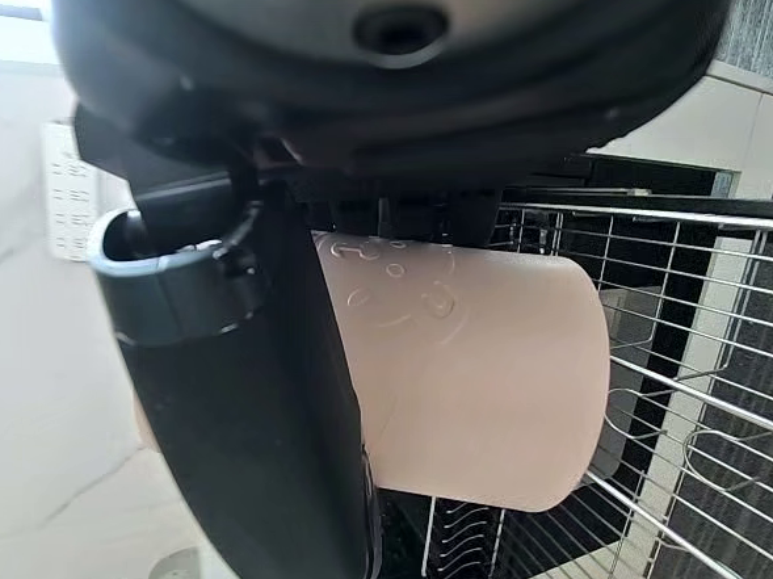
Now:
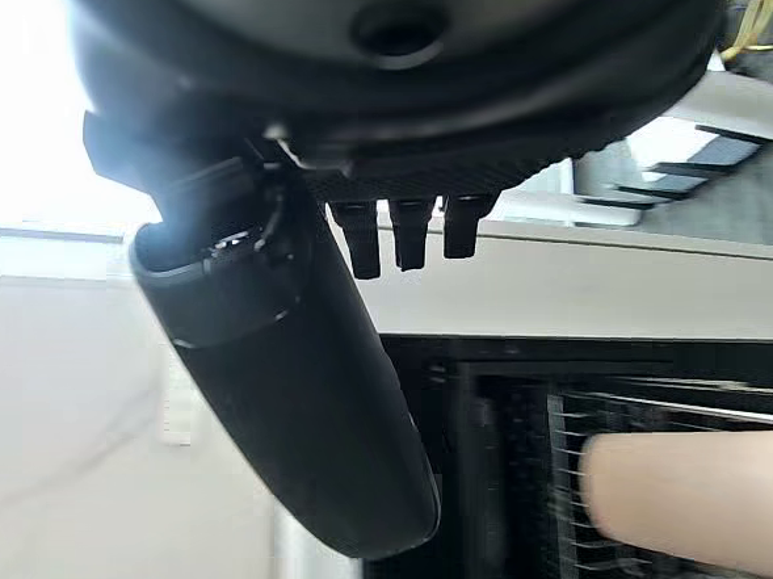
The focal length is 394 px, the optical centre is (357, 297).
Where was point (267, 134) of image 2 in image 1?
on the gripper
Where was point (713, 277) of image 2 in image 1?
hidden
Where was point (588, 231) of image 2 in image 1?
hidden
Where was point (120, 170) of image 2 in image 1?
on the gripper
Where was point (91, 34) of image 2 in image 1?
on the gripper
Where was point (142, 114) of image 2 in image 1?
on the gripper
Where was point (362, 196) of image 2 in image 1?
on the gripper
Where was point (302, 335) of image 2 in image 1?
on the gripper
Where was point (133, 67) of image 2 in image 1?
on the gripper
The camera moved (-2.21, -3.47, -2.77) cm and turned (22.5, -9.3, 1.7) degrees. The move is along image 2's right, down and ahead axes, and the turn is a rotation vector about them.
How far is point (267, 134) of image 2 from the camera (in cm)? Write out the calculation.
In image 1: it moves with the camera, so can't triangulate
Estimated depth ≈ 4.7 cm
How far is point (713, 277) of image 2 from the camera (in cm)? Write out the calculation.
In image 1: hidden, so can't triangulate
Estimated depth ≈ 40.4 cm
